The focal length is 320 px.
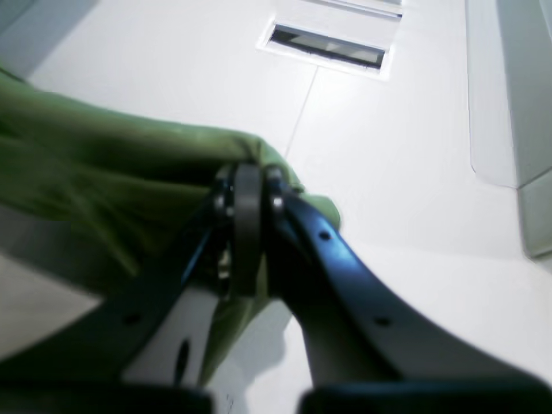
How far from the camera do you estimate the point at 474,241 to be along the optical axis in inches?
17.10

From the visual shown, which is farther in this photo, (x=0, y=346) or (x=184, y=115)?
(x=184, y=115)

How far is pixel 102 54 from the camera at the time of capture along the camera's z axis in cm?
50.7

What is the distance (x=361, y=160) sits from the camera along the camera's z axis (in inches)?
18.48

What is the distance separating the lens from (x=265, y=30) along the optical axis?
1.850ft

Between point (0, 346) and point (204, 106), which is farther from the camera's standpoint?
point (204, 106)

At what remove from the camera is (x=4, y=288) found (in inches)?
13.78

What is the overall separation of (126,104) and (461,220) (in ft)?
1.686

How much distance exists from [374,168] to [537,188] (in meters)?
0.207

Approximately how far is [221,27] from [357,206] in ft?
1.314

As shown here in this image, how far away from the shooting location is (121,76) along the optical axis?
49.2 centimetres

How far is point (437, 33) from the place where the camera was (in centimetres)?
60.0

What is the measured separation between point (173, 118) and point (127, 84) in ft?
0.333

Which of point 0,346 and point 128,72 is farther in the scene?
point 128,72

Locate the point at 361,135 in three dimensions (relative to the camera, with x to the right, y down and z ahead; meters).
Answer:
(0.129, -0.108, 0.488)

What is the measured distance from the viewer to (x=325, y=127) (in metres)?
0.488

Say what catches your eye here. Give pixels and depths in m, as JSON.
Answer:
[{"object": "grey panel", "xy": [548, 144], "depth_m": 0.437}, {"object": "table", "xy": [405, 144], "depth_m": 0.489}]

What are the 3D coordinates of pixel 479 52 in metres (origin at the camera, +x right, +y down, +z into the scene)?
(0.364, -0.278, 0.587)
